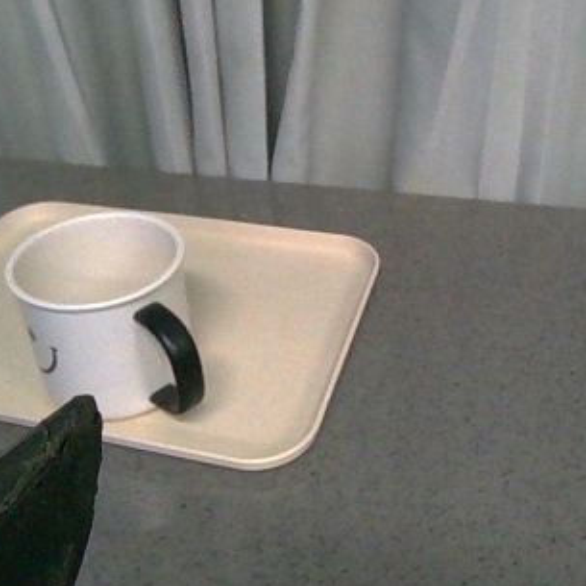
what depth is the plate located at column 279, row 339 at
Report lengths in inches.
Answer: 19.6
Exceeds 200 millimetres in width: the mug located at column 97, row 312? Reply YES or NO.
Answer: NO
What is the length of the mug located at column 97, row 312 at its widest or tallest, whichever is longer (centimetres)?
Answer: 11.9
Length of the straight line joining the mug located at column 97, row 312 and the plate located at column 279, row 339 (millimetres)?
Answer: 141
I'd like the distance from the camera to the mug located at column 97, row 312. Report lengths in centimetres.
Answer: 38.5
